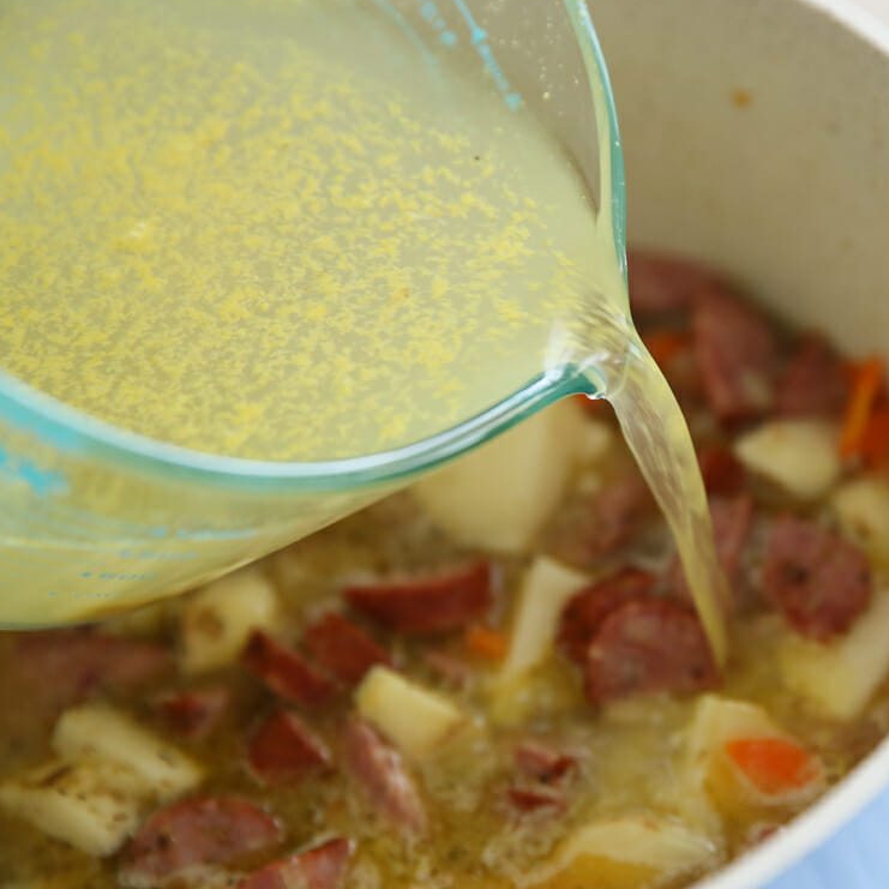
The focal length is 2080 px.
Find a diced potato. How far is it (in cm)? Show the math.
Position in the image: (508, 482)
Opposite edges: (443, 529), (587, 421)
Span in the image = √((587 − 443)² + (529 − 421)²) = 180 px
Real span ≈ 3.3 cm
Depth = focal length × real span ÷ span in the image = 2080 × 3.3 ÷ 180 = 38.1 cm
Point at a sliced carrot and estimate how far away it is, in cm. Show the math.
Position in the image: (859, 407)
Opposite edges: (846, 461), (874, 355)
Span in the image = √((874 − 846)² + (461 − 355)²) = 110 px
Real span ≈ 2.0 cm
Depth = focal length × real span ÷ span in the image = 2080 × 2.0 ÷ 110 = 37.8 cm
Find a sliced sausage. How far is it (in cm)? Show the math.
Position in the image: (198, 836)
Opposite edges: (121, 858), (274, 817)
Span in the image = √((274 − 121)² + (858 − 817)²) = 158 px
Real span ≈ 2.6 cm
Depth = focal length × real span ÷ span in the image = 2080 × 2.6 ÷ 158 = 34.2 cm
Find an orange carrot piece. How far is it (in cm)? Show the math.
Position in the image: (774, 764)
Opposite edges: (725, 750), (818, 778)
Span in the image = √((818 − 725)² + (778 − 750)²) = 97 px
Real span ≈ 1.6 cm
Depth = focal length × real span ÷ span in the image = 2080 × 1.6 ÷ 97 = 34.3 cm
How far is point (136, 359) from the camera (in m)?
0.302
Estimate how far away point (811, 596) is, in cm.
36.9
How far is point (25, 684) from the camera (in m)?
0.362
